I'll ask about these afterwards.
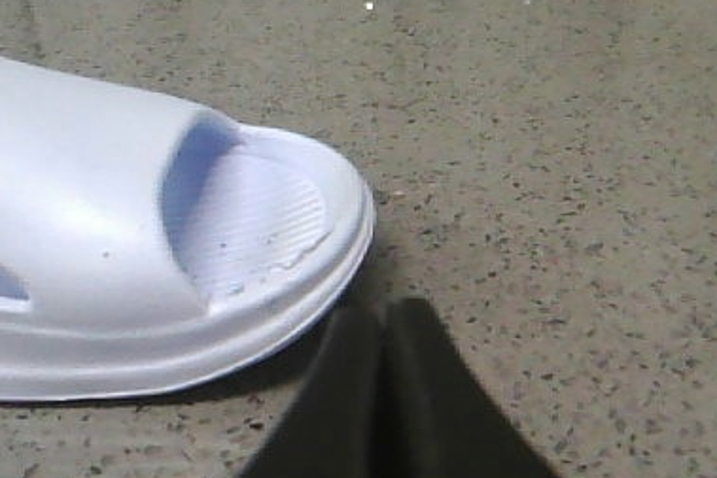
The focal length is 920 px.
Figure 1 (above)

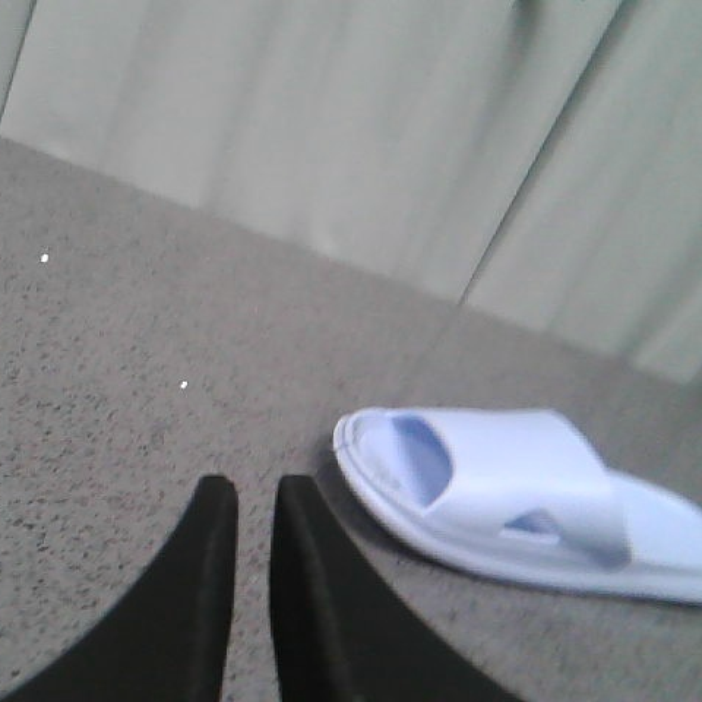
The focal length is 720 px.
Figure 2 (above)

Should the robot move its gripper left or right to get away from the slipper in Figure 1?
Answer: right
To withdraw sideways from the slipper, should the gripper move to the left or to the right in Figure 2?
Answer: left
